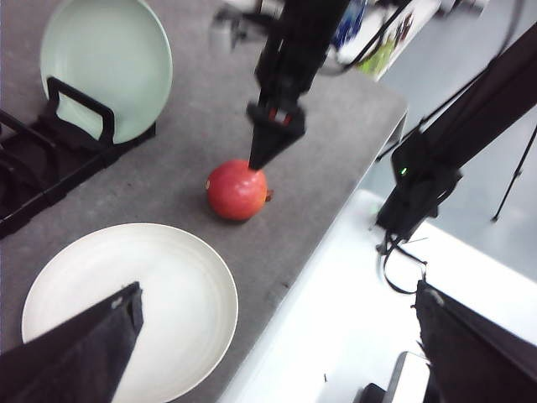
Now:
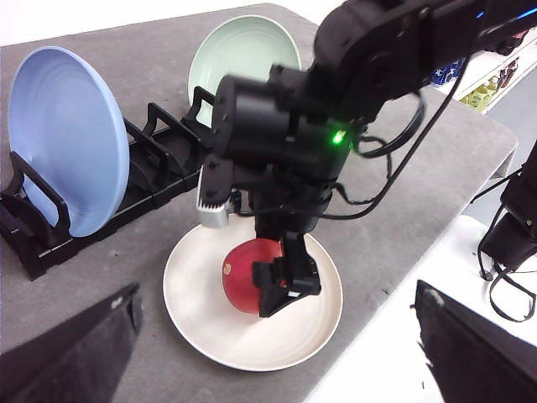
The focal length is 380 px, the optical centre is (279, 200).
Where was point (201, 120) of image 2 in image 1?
[63, 116]
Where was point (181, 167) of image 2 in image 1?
[38, 178]
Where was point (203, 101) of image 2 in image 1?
[61, 94]
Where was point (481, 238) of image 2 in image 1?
[376, 210]
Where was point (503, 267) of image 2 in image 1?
[394, 237]
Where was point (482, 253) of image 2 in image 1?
[377, 226]
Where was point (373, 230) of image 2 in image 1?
[272, 220]
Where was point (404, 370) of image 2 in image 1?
[307, 366]
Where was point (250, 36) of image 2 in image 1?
[107, 13]
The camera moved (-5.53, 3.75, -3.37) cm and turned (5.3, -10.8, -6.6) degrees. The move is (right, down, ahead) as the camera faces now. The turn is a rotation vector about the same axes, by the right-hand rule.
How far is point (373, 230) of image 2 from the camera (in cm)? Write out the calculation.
Same point in image 1: (272, 220)
Lens distortion: small
Corrected for the turn = (272, 220) rotated by (-5.3, 10.8, 6.6) degrees = (340, 259)
Parallax in x = 340 − 373 = -33 px
Pixels from centre = 340 − 279 = 61 px
Depth = (focal length × move right − pixels from centre × move ahead) / parallax = (380 × (-5.53) − 61 × (-3.37)) / (-33) = (-2101.4 − (-205.57)) / (-33) = -1895.83 / (-33) = 57.4 cm
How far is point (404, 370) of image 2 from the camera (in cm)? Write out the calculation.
Same point in image 1: (307, 366)
Lens distortion: small
Corrected for the turn = (307, 366) rotated by (-5.3, 10.8, 6.6) degrees = (361, 422)
Parallax in y = 422 − 370 = 52 px
Pixels from centre = 422 − 200 = 222 px
Depth = (focal length × move down − pixels from centre × move ahead) / parallax = (380 × 3.75 − 222 × (-3.37)) / 52 = (1425 − (-748.14)) / 52 = 2173.14 / 52 = 41.8 cm
